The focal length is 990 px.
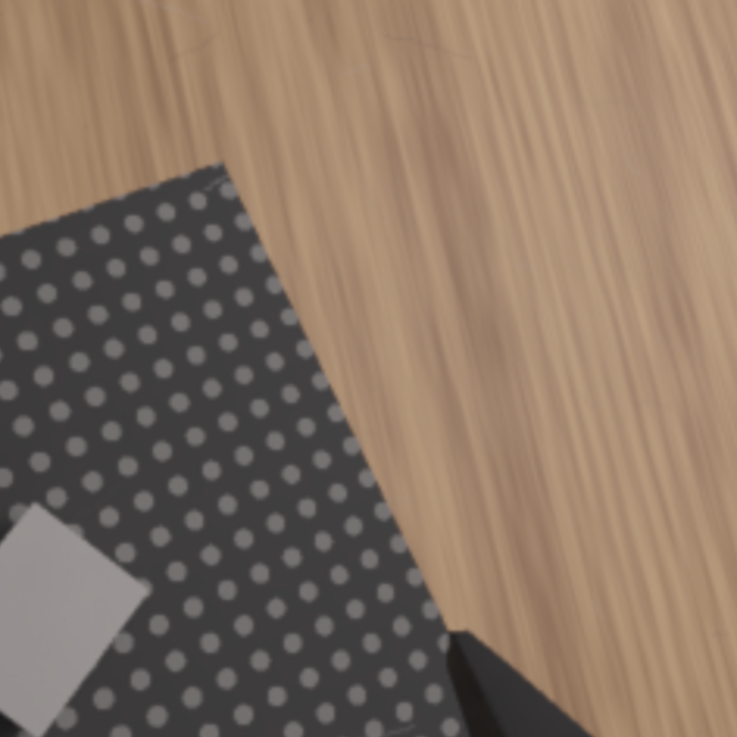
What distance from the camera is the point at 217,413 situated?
28.0 centimetres

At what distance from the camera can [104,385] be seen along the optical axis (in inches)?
10.61

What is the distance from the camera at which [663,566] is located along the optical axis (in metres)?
0.33

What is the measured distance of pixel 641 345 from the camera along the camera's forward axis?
1.140ft

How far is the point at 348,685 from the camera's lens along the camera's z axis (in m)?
0.28

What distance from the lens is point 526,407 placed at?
32.3 cm

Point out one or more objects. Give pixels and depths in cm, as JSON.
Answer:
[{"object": "block", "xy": [32, 619], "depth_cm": 22.2}]

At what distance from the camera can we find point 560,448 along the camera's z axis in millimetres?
324
